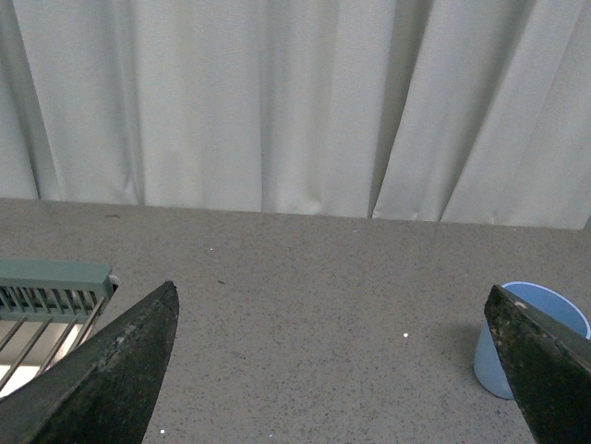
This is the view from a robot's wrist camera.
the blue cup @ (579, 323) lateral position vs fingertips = right by 25.8 cm
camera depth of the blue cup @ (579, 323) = 34.3 cm
